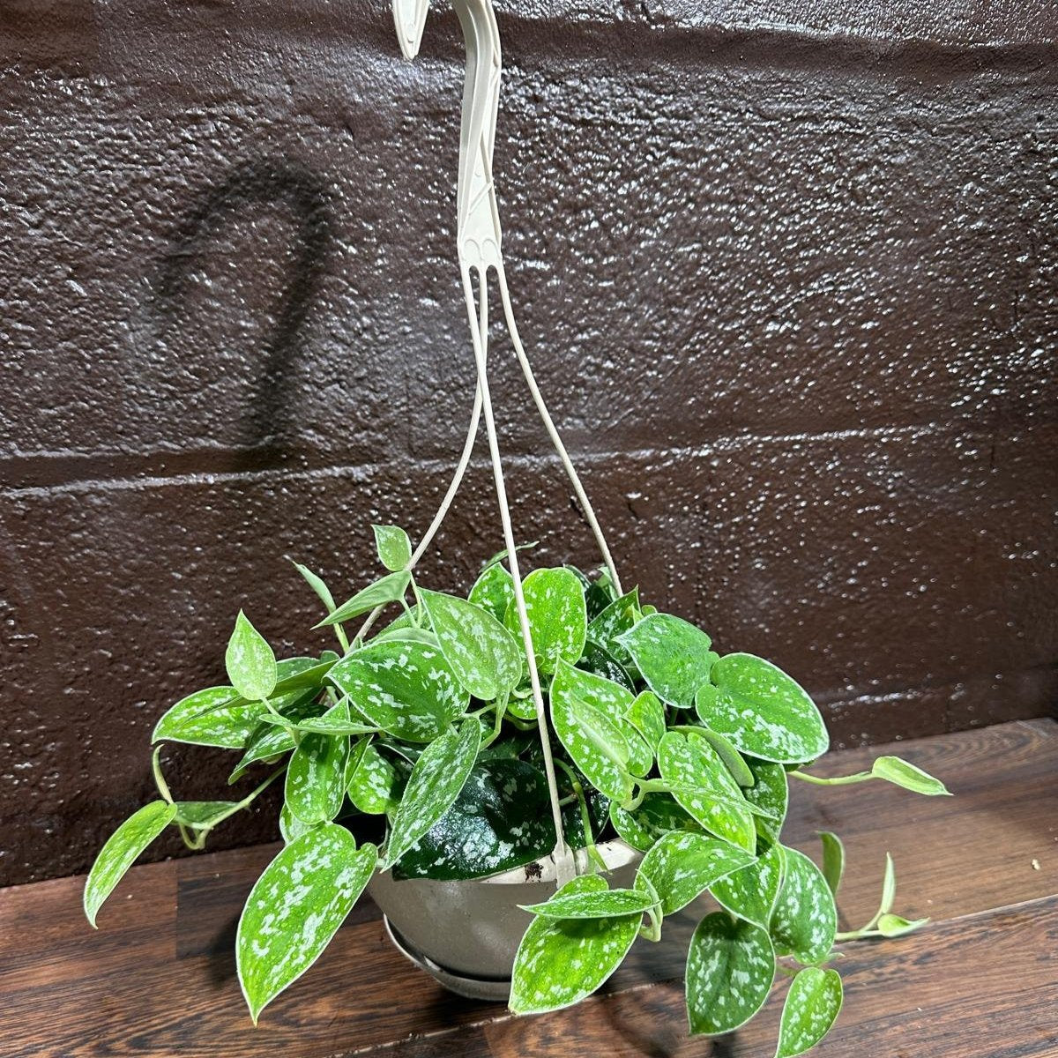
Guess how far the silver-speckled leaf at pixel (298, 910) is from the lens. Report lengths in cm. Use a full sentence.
The photo places the silver-speckled leaf at pixel (298, 910) at a depth of 60.3 cm.

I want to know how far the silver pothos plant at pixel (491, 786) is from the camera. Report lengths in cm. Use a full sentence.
Measured from the camera, the silver pothos plant at pixel (491, 786) is 64.1 cm away.

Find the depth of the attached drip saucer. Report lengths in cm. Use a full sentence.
The distance between the camera and the attached drip saucer comes out to 72.8 cm.

